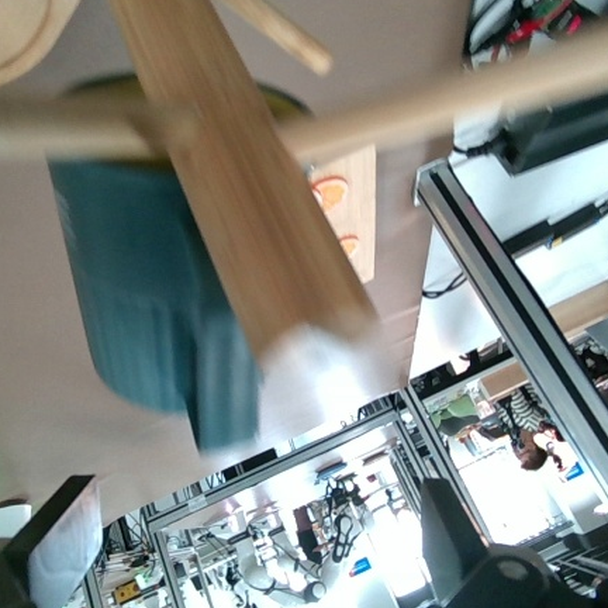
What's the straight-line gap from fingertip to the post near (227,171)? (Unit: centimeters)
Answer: Approx. 10.6 cm.
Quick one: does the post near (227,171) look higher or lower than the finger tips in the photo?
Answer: Higher.
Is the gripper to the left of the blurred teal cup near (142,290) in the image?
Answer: No.
